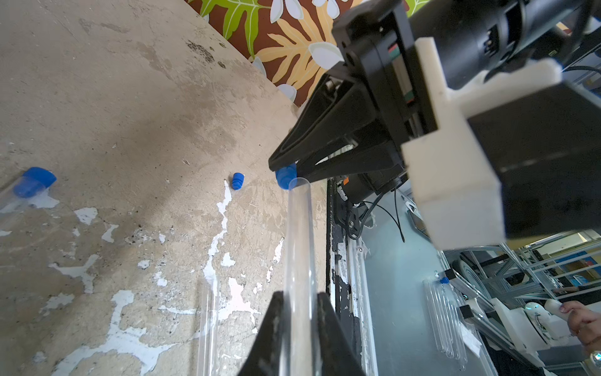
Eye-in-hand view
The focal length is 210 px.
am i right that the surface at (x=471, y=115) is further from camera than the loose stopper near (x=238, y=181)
No.

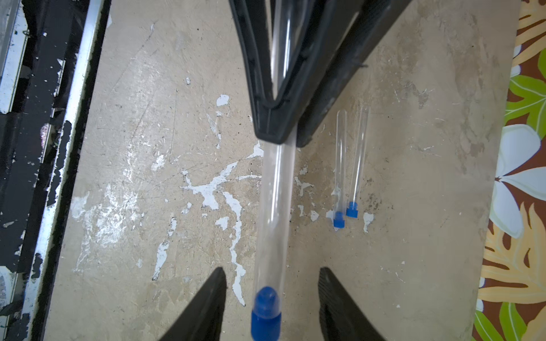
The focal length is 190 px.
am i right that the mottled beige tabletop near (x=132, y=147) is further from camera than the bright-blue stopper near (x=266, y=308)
Yes.

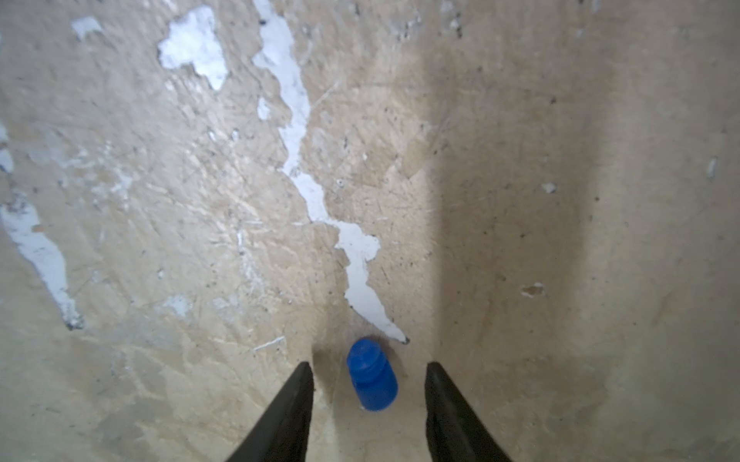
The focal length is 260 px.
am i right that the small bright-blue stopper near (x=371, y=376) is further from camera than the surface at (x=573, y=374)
No.

